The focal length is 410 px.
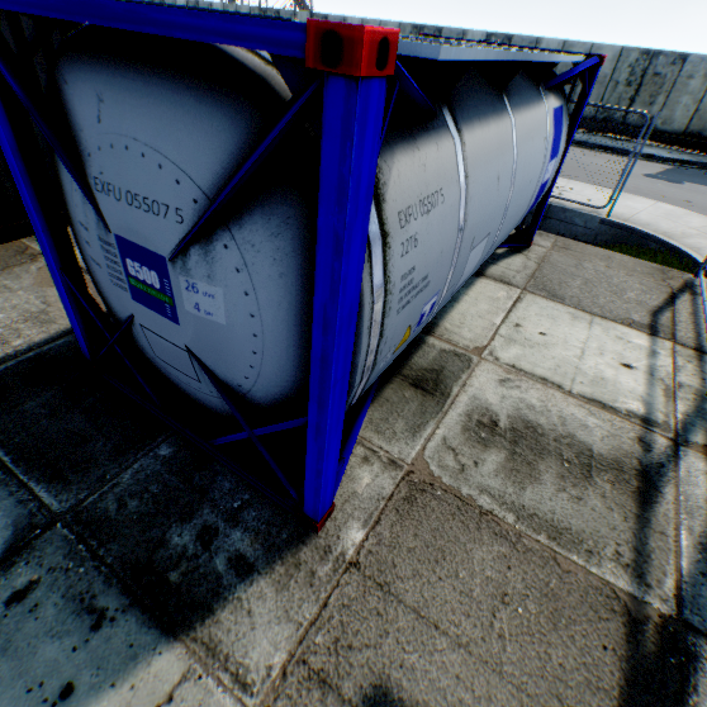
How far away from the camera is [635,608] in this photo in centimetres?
293

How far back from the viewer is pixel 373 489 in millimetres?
3416

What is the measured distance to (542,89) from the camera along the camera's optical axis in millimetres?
5036

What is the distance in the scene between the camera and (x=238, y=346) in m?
2.51

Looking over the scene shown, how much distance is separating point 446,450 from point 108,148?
344cm

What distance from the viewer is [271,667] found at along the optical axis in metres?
2.46

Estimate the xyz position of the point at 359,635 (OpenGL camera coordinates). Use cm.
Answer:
(3, -177, -263)

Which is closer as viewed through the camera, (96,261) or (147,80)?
(147,80)

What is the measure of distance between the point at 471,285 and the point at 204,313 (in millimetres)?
4798

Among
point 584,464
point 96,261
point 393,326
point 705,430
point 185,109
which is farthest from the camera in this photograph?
point 705,430

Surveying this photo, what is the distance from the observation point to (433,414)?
4130 millimetres

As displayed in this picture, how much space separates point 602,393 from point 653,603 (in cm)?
225

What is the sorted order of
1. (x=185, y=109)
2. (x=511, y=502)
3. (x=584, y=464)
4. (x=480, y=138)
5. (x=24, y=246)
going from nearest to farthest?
(x=185, y=109)
(x=480, y=138)
(x=511, y=502)
(x=584, y=464)
(x=24, y=246)

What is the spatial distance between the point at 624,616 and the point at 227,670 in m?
2.62

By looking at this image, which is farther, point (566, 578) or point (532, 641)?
point (566, 578)

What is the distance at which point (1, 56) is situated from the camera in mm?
2333

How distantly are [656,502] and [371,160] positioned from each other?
3877mm

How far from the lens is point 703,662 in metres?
2.72

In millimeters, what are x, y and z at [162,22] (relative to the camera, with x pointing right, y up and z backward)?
(-759, 1319, -1549)

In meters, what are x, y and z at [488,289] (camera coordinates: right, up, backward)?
(2.08, 1.00, -6.26)

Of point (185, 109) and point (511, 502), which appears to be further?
point (511, 502)

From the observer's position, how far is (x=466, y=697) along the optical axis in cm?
245

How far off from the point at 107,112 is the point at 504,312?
16.7ft
